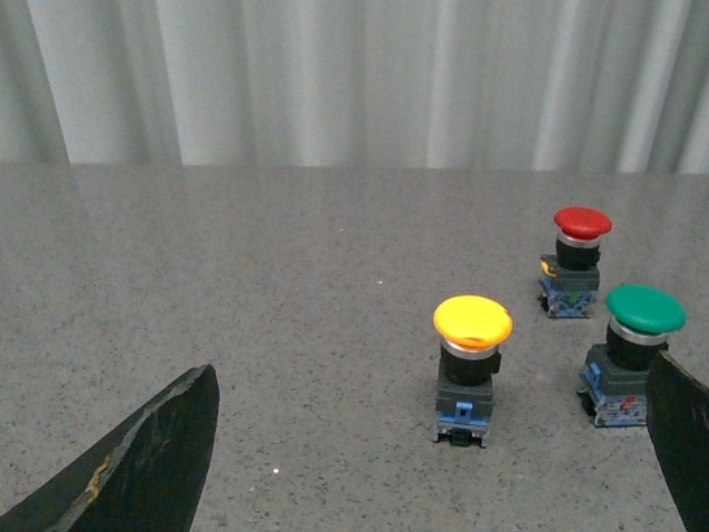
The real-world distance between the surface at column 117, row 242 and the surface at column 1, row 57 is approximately 34.9 cm.
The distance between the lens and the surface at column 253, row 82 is 65.0 cm.
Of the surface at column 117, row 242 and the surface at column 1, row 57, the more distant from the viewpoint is the surface at column 1, row 57.
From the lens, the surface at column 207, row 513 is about 24.8 cm away.
